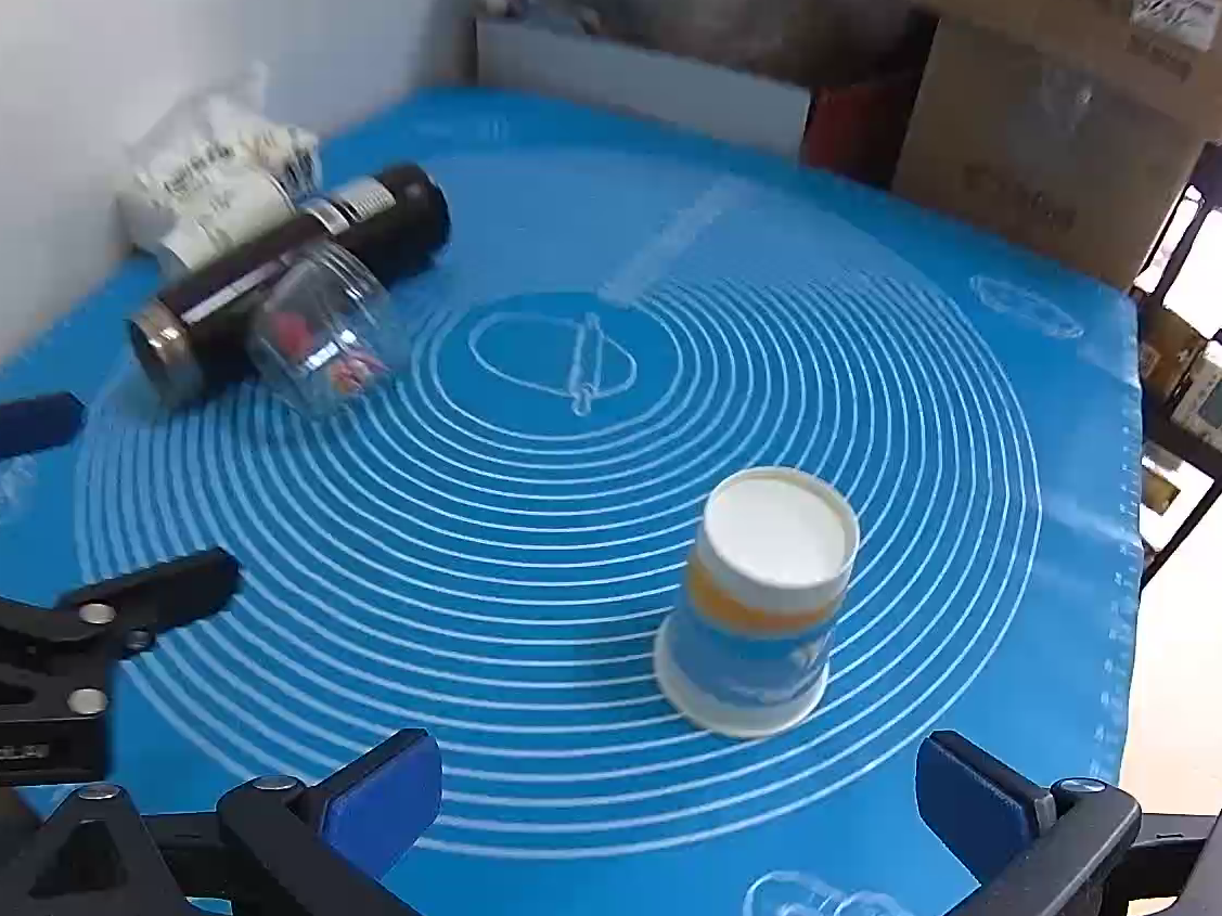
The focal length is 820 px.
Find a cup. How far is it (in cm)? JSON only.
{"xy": [740, 650], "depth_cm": 27.3}
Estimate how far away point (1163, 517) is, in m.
0.854
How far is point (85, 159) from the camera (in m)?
0.389
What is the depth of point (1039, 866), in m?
0.074
